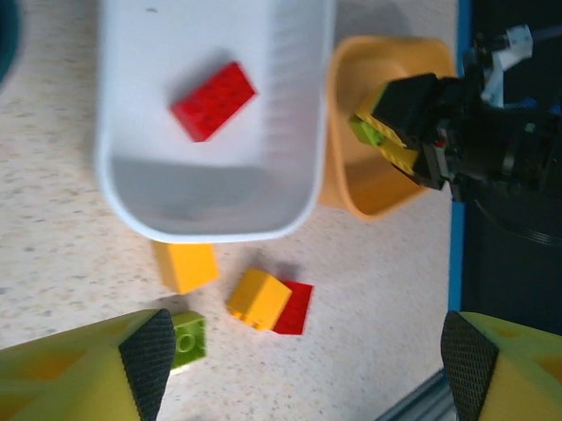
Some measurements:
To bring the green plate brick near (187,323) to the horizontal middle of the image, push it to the right.
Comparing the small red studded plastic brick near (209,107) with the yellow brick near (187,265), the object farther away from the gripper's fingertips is the small red studded plastic brick.
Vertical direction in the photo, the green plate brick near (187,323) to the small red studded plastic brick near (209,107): up.
